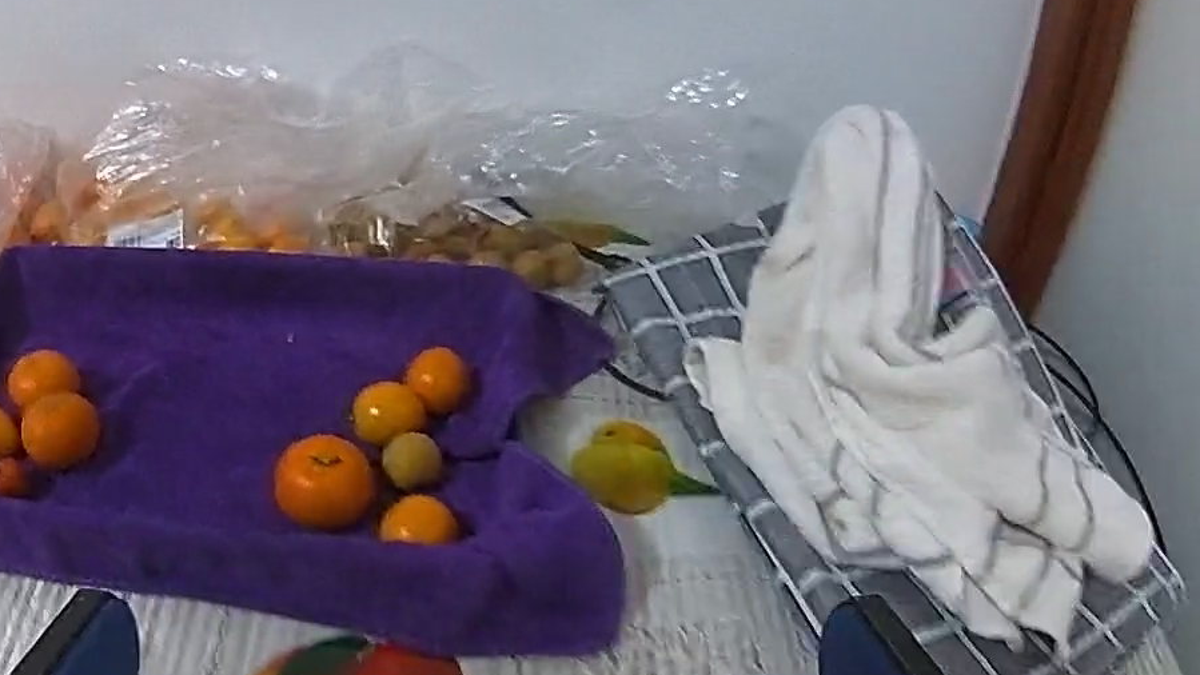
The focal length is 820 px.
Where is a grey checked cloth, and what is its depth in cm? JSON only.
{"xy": [674, 296], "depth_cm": 44.8}
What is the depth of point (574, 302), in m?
0.51
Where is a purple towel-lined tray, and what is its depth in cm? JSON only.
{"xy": [207, 356], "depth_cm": 44.3}
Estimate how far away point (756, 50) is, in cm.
52.0
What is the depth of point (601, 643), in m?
0.32
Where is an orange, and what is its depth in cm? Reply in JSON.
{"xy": [326, 478], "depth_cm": 34.2}
